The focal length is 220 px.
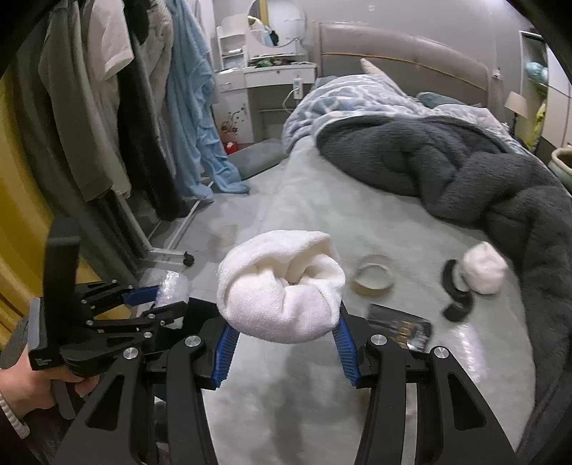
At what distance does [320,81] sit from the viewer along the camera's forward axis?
3.669ft

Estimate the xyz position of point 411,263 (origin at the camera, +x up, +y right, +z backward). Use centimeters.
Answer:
(-2.9, 15.9, -24.4)

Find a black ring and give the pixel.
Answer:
(456, 293)

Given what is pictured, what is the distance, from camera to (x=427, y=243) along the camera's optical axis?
0.874 ft

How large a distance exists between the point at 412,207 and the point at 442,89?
64.15 inches

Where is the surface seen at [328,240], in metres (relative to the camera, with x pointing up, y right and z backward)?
(0.000, 0.022, -0.113)

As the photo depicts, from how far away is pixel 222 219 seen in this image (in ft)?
3.470

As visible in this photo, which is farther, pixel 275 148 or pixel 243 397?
pixel 275 148

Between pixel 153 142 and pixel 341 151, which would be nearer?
pixel 341 151

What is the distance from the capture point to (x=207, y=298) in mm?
743

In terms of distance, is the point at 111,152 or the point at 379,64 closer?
the point at 111,152

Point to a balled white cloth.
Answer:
(282, 286)

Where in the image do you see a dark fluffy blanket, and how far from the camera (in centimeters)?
(465, 172), 25.8 centimeters

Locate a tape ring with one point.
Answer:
(374, 277)

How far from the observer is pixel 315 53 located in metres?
1.124

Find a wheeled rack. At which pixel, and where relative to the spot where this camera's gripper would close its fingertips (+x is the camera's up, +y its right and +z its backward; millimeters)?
(134, 224), offset (102, -608, -602)

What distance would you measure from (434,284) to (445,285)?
1.5 centimetres

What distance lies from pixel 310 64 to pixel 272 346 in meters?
1.580

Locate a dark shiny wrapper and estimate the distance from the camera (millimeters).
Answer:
[400,327], 171 millimeters

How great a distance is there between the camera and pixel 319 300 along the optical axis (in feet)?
0.303

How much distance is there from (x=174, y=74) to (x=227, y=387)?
3.568ft

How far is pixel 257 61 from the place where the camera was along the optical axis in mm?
1282

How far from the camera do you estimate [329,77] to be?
1.115 metres
